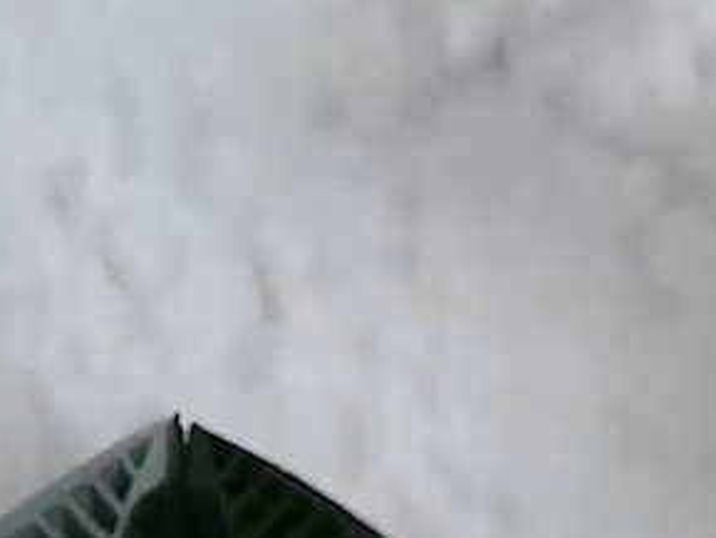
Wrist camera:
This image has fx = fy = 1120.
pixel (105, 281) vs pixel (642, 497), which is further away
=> pixel (105, 281)
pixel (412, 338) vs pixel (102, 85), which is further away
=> pixel (102, 85)
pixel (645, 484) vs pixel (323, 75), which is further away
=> pixel (323, 75)
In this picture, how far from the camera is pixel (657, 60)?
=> 20.8 centimeters
